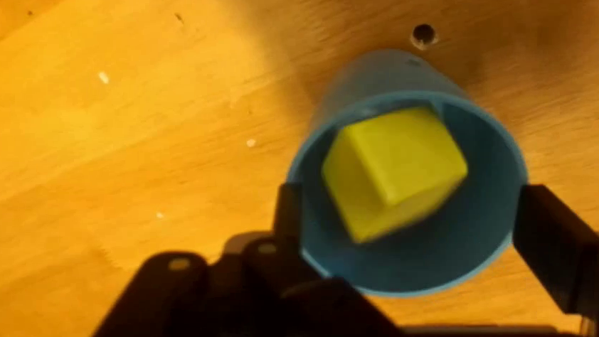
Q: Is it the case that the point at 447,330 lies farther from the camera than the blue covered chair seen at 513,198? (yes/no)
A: I don't see any blue covered chair in this image.
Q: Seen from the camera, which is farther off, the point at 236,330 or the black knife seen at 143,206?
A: No black knife in view, so I can't say.
